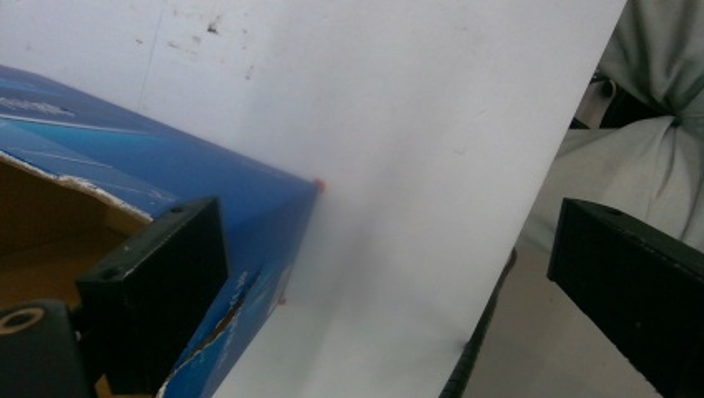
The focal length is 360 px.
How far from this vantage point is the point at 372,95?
0.253 metres

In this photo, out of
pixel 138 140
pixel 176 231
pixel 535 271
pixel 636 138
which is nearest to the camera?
pixel 176 231

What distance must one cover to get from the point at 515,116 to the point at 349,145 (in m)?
0.115

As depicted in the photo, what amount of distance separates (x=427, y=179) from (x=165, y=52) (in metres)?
0.214

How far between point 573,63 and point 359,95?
14.3 cm

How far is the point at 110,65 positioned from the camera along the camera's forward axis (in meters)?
0.270

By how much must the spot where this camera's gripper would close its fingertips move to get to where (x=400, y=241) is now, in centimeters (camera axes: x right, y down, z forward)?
(2.6, 2.3, 15.2)

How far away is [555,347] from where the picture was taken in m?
0.948

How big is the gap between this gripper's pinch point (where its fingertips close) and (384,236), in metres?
0.154

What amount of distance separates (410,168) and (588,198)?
22.7 centimetres

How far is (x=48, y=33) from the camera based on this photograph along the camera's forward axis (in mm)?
272

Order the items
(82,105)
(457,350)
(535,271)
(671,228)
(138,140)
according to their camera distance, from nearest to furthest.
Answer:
(138,140)
(82,105)
(457,350)
(671,228)
(535,271)

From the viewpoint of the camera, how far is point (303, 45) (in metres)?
0.253

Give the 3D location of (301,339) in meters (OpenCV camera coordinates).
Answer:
(-0.041, 0.111, 0.285)

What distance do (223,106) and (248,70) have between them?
32mm

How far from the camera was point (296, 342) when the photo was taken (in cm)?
28.6

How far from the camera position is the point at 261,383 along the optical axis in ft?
0.970

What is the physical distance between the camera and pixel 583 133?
406mm

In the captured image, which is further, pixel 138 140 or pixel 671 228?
pixel 671 228

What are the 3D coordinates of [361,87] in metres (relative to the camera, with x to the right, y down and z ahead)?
(0.006, -0.079, 0.253)

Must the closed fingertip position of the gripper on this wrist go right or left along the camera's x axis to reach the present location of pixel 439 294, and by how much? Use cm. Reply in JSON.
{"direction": "right", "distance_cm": 5.5}

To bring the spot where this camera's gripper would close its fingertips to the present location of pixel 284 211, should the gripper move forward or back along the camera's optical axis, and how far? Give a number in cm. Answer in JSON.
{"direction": "forward", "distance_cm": 7.9}

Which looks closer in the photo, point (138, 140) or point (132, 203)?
point (132, 203)

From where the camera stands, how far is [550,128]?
243 mm

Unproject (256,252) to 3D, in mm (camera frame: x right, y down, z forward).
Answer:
(-44, 25, 167)

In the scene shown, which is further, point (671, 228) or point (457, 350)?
point (671, 228)

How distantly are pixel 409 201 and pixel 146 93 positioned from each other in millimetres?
212
